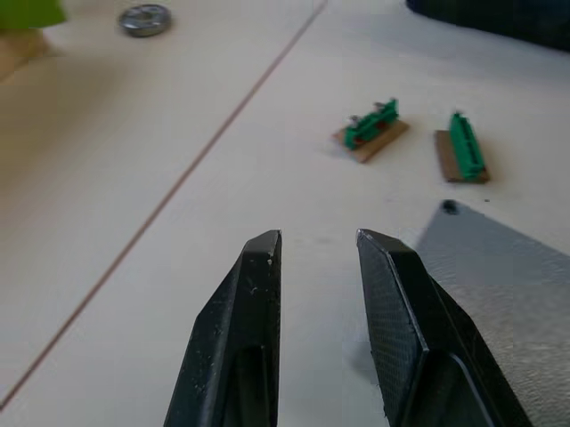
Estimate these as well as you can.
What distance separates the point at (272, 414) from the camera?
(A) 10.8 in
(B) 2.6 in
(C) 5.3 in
B

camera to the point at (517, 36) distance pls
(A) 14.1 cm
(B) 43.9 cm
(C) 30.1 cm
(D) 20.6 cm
C

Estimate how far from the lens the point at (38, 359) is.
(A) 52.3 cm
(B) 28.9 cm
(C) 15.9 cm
C

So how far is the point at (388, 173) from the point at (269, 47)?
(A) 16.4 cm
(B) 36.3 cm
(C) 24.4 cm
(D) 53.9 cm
A

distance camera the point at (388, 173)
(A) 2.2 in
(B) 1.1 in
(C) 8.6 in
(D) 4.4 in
C

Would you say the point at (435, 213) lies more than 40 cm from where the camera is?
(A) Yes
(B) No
B

